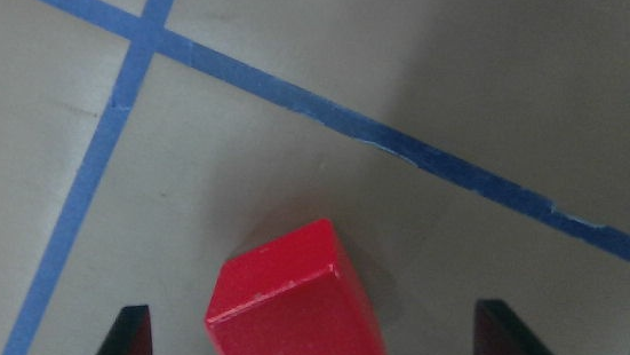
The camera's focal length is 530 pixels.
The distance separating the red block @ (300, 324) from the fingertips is 15 millimeters.
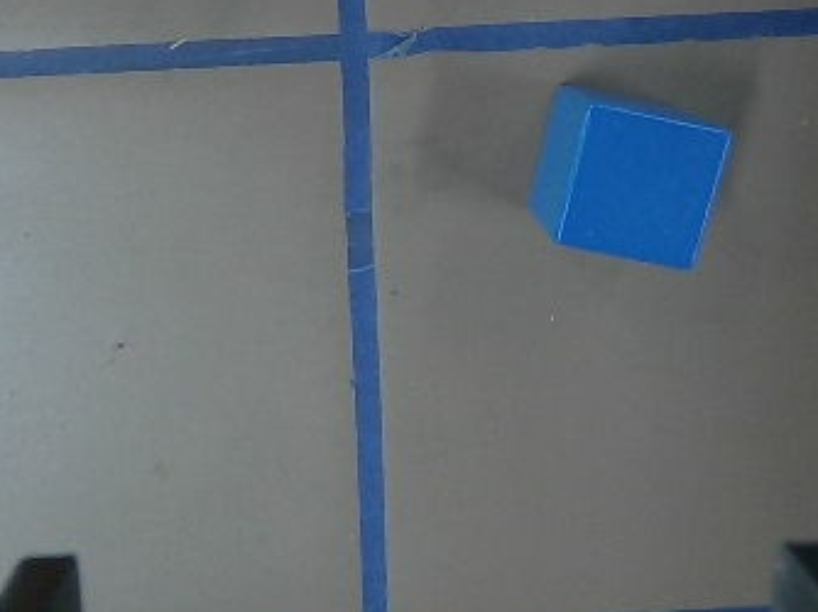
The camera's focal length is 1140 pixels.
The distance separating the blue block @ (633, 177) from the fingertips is 236 millimeters.
